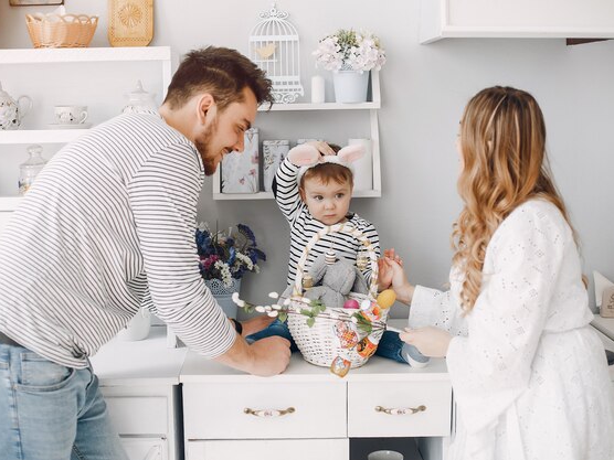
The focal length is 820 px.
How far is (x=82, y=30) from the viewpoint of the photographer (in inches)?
90.9

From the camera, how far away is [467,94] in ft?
8.34

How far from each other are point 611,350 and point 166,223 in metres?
1.32

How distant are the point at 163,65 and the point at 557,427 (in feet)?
4.56

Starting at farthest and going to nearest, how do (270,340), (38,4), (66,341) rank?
(38,4)
(270,340)
(66,341)

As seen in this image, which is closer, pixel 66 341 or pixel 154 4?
pixel 66 341

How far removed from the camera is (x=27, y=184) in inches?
92.3

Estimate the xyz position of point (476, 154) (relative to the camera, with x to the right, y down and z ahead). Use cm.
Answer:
(34, -15, 166)

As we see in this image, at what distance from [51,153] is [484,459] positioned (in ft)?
5.29

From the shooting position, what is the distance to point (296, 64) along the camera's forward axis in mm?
2506

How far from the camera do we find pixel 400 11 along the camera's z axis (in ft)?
8.20

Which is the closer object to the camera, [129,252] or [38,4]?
[129,252]

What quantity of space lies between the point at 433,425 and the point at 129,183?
997 mm

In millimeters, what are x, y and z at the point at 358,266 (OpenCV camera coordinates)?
(139, 98, 2212)

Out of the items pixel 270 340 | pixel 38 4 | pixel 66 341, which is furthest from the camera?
pixel 38 4

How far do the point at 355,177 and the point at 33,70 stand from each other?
104cm

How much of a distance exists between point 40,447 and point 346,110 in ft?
4.51

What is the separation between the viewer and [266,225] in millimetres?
2573

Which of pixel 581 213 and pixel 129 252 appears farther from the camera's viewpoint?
pixel 581 213

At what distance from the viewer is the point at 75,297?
5.34 feet

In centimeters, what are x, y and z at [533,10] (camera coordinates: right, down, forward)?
(60, -58, 218)

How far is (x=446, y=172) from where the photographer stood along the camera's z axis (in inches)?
101

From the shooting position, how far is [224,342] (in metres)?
1.81
